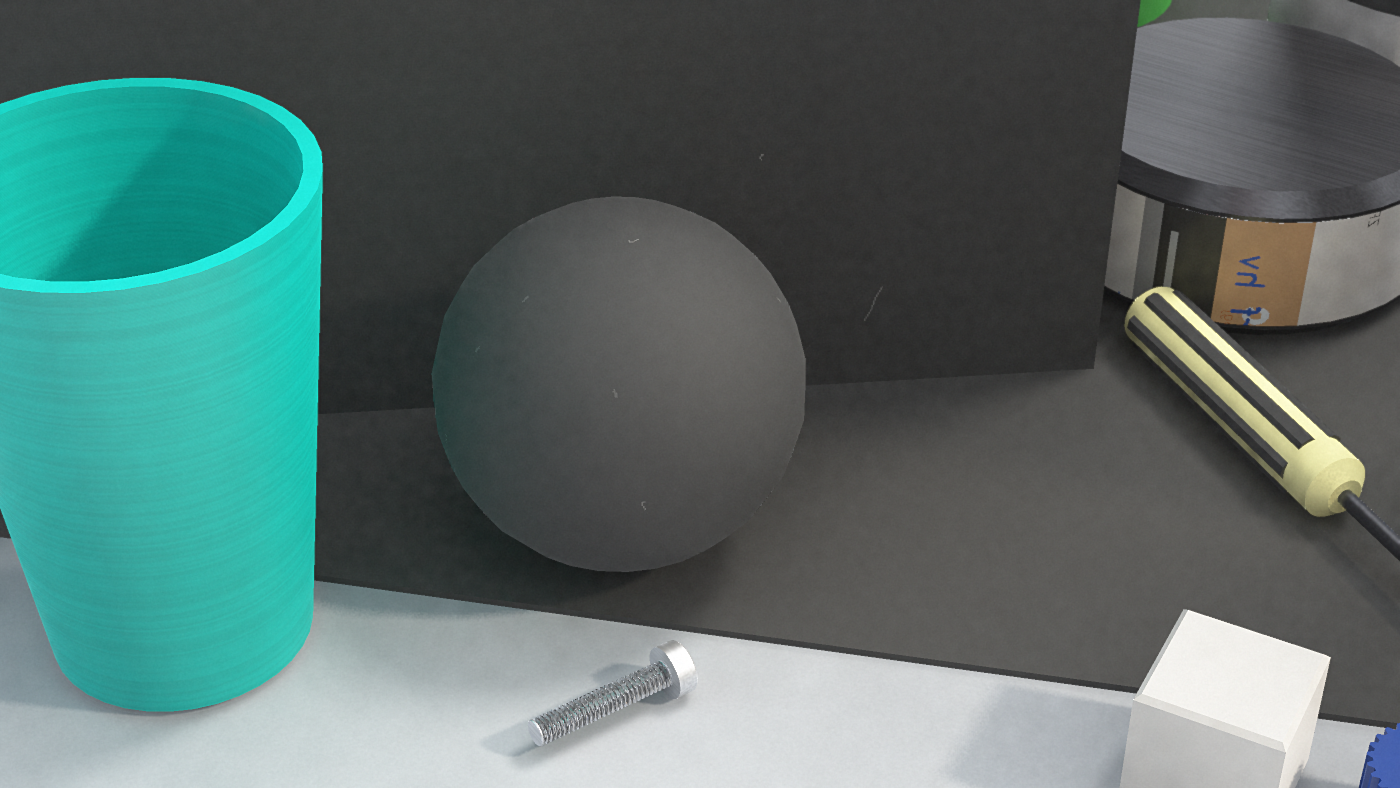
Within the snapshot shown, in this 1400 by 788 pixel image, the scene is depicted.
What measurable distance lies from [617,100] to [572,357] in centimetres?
6.8

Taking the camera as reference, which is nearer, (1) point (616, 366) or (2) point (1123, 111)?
(1) point (616, 366)

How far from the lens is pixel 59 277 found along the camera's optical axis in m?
0.397

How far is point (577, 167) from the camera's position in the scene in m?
0.440

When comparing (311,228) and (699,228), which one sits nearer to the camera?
(311,228)

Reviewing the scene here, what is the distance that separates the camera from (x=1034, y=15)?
43.2 cm

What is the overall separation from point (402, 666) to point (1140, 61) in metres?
0.220

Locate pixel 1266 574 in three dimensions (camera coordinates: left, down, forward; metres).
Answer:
(-0.104, 0.033, 0.429)

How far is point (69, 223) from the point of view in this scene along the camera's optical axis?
15.51 inches

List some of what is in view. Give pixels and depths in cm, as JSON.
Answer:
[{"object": "cup", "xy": [161, 382], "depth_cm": 35.0}, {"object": "bolt", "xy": [621, 693], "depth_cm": 39.5}]

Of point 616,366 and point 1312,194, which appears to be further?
point 1312,194

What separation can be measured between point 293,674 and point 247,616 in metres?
0.021

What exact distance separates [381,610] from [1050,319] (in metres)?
0.148

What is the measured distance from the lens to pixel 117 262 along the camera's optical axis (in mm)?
401

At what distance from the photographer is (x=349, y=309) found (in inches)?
17.85

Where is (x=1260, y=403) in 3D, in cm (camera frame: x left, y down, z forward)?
(-10.7, 0.2, 44.8)

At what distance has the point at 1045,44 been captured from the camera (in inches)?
17.16

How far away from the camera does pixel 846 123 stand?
441 mm
